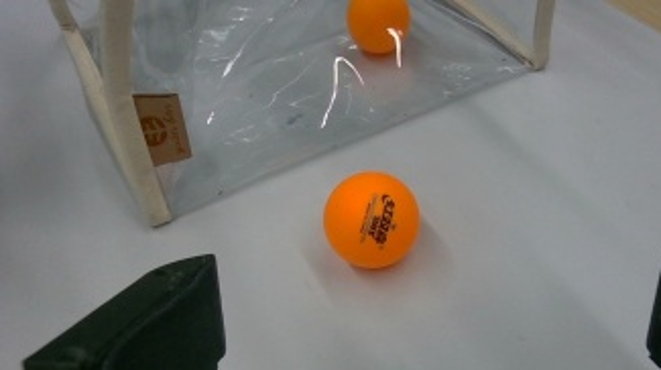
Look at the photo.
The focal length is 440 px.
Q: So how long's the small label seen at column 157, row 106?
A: 3.0 centimeters.
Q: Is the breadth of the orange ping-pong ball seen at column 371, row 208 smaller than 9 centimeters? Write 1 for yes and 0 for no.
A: 1
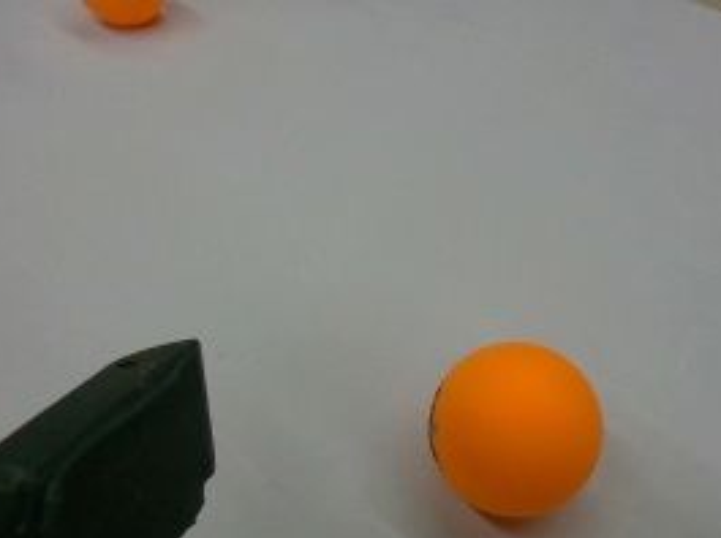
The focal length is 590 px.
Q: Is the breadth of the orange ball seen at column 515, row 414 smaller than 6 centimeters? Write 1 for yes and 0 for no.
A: 1
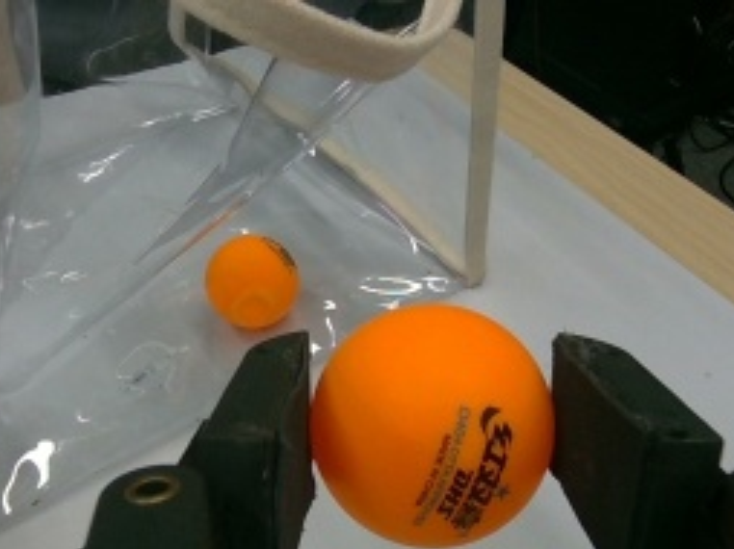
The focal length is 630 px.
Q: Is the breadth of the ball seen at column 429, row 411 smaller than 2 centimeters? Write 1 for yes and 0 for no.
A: 0
